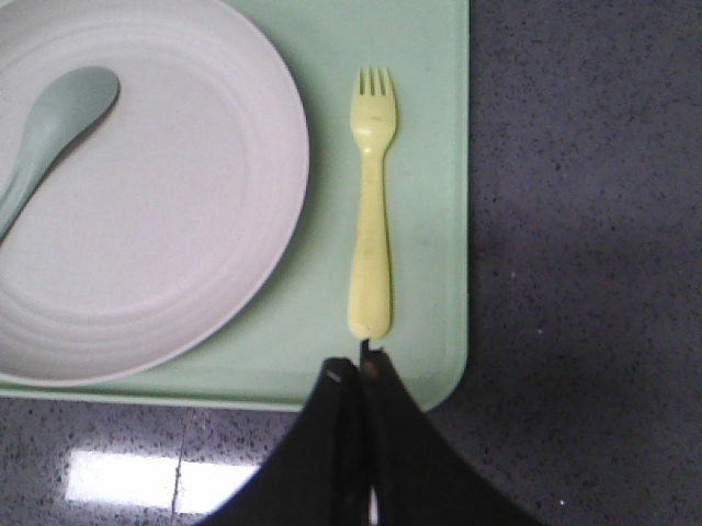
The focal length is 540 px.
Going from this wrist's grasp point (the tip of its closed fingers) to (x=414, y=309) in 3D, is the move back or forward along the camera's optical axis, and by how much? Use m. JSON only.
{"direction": "forward", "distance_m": 0.164}

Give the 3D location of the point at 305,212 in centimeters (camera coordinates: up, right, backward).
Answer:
(2.1, -2.3, -29.7)

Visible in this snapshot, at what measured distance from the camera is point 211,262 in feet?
0.95

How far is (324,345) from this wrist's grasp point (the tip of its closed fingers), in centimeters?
16.4

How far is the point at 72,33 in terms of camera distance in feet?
1.03

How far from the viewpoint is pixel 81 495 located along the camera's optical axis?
268mm

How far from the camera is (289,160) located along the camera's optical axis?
284 millimetres

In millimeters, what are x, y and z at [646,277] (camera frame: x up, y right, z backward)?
(-14, 155, -282)

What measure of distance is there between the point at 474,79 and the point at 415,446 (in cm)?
27.5

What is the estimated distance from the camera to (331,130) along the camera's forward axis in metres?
0.31

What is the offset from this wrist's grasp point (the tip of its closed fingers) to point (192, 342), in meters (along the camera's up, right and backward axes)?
(-0.011, -0.075, -0.137)

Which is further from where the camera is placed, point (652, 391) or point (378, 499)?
point (652, 391)

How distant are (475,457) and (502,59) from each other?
0.22 m

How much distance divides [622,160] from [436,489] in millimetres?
280

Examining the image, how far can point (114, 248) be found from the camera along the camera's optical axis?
0.960 ft

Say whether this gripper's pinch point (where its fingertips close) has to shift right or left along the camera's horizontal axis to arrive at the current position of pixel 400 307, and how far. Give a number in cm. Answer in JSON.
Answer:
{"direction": "right", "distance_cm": 2.5}

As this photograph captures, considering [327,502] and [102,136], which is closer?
[327,502]

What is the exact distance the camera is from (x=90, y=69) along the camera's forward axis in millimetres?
313

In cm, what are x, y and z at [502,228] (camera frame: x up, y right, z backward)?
(1.2, 8.4, -29.2)

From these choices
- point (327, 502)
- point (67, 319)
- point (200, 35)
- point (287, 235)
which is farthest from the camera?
point (200, 35)

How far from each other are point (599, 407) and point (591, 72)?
7.26 inches

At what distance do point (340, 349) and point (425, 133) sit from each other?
129 mm

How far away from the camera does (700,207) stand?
11.39 inches

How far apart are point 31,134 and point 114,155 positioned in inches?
1.72

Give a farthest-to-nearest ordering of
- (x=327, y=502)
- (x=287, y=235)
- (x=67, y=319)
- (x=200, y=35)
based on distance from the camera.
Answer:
(x=200, y=35)
(x=67, y=319)
(x=287, y=235)
(x=327, y=502)

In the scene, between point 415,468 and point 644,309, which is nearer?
point 415,468

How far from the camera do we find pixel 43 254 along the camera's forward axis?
293 millimetres
